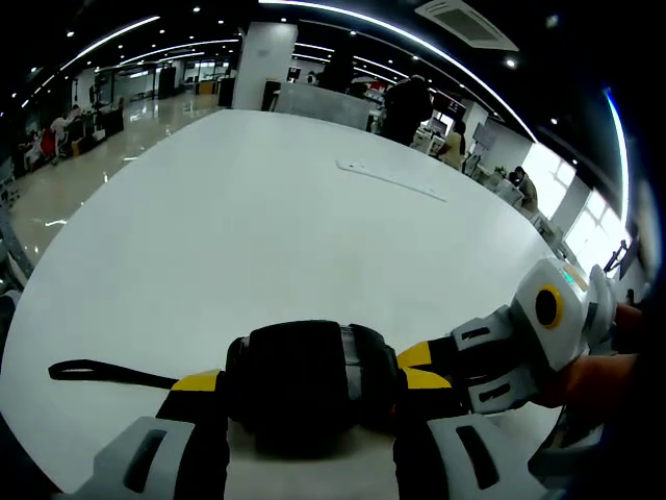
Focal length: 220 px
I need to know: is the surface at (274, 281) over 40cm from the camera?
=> No
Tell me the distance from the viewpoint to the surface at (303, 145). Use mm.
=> Approximately 475mm
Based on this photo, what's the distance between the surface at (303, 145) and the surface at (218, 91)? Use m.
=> Approximately 5.683m
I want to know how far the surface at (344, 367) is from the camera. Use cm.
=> Approximately 7.7cm
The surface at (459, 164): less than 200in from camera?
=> Yes
